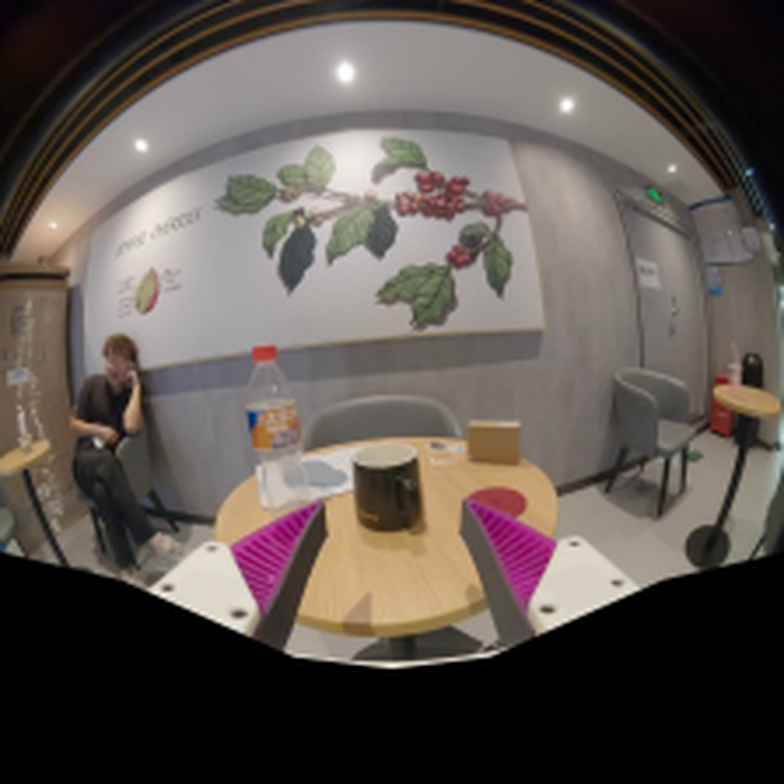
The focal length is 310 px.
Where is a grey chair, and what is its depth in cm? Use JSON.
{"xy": [379, 421], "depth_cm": 136.4}
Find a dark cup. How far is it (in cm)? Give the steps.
Pixel: (386, 491)
Endpoints: (355, 486), (418, 486)
Size in pixels = 418 - 355 = 63 px
Real size ≈ 7.8 cm
Distance from the camera = focal length · real size / size in pixels = 310 · 7.8 / 63 = 38.4 cm
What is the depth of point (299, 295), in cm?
135.7
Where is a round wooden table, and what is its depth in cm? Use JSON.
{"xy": [386, 582], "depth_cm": 26.9}
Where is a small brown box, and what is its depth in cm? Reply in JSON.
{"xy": [495, 442], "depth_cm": 54.1}
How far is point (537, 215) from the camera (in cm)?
142.6
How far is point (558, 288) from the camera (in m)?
1.504
